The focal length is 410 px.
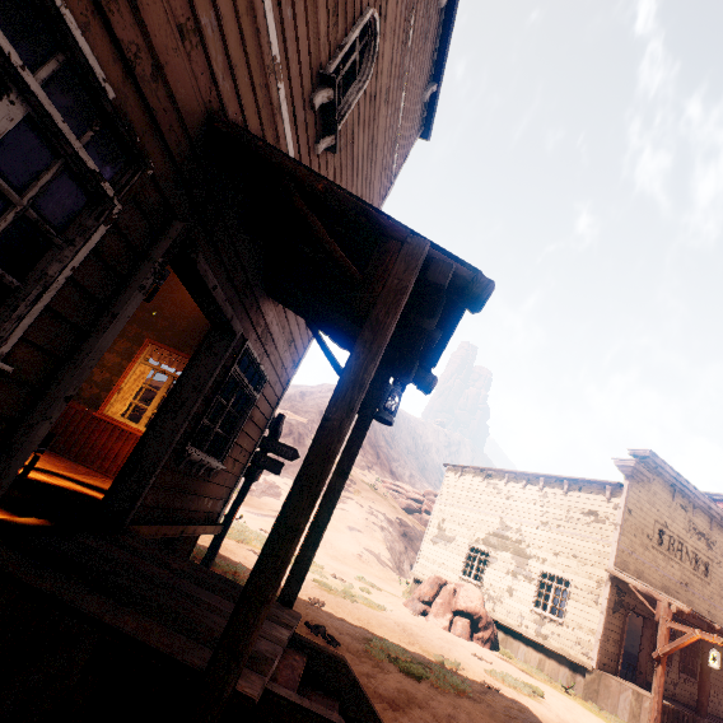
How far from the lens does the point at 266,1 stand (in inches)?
125

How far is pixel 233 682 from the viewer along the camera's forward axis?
1773 millimetres

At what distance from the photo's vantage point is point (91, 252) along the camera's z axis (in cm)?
253

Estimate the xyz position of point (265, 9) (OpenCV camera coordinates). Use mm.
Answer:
(-726, -2662, 3186)

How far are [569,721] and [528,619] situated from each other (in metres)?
6.55

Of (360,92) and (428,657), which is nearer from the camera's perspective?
(360,92)

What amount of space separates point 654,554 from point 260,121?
19381 millimetres

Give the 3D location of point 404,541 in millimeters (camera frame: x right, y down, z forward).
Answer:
(3670, 15472, 34327)

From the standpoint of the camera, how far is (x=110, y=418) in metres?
7.24

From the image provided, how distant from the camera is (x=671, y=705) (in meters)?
11.5

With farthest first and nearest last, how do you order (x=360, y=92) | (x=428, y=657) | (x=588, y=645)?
(x=588, y=645) > (x=428, y=657) > (x=360, y=92)

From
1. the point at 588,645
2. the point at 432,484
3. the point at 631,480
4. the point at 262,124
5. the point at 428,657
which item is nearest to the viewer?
the point at 262,124

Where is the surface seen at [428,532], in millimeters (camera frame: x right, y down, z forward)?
(3690, 9459, 22063)

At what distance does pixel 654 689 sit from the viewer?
10456mm

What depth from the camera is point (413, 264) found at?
2.62 m

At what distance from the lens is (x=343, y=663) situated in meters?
3.21

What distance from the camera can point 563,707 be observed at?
10.2 m

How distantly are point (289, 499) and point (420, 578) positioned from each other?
21.6 metres

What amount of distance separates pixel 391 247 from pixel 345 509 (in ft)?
111

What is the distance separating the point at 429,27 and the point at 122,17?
24.3 ft

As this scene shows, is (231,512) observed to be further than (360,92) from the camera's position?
Yes

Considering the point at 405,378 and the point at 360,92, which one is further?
the point at 360,92

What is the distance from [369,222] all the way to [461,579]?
65.6 feet
